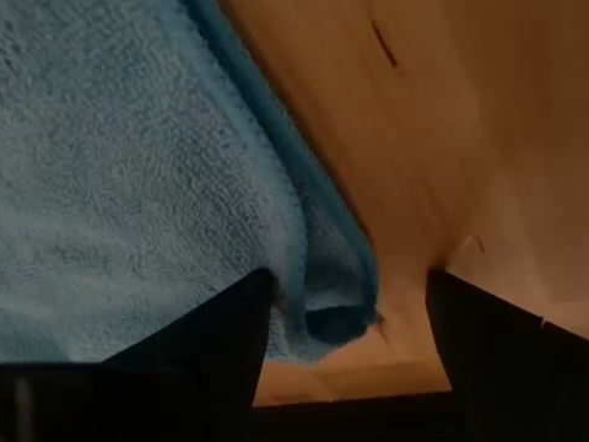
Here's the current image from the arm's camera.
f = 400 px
Camera-to-point at <528, 171> range?
Around 7.7 centimeters
Where along the depth axis is the point at <178, 100>, counting from the camera?
Around 7.8 centimeters
Which is more close to camera, the point at <288, 244> or the point at <1, 334>?
The point at <288, 244>
Camera distance of the point at <547, 418>?
Around 5.8 centimeters
Give me the direct distance from the point at <1, 334> to the point at <177, 158>.
Around 12.0 centimeters
Checking: how far is the point at <406, 86> from my camera right now?
Around 7.0 centimeters
Estimate the distance from the camera to the point at <177, 158>.
Around 8.8 centimeters
Tell me the distance between the point at <528, 171> and the point at <547, 418>.
Around 4.5 centimeters
